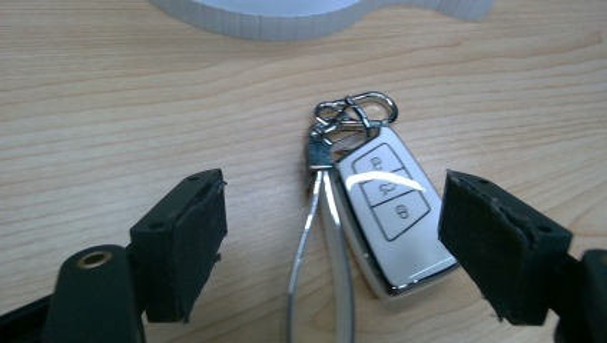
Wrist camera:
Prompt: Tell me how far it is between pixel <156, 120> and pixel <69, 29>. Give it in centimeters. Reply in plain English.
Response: That's roughly 7.5cm.

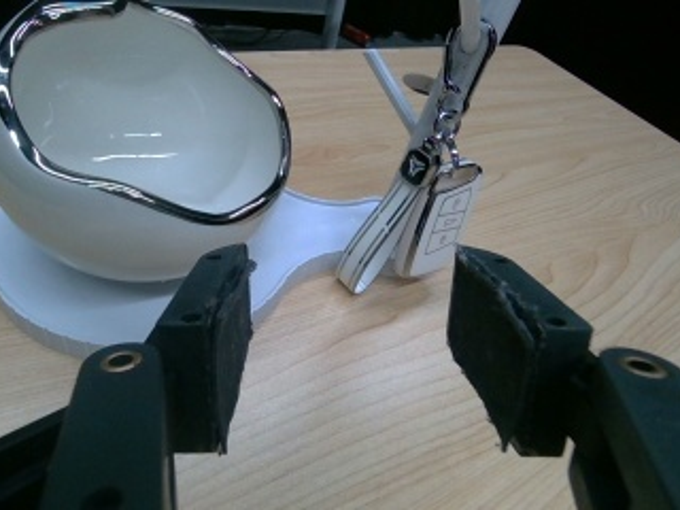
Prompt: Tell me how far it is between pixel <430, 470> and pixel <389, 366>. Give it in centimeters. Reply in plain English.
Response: That's roughly 5.4cm.

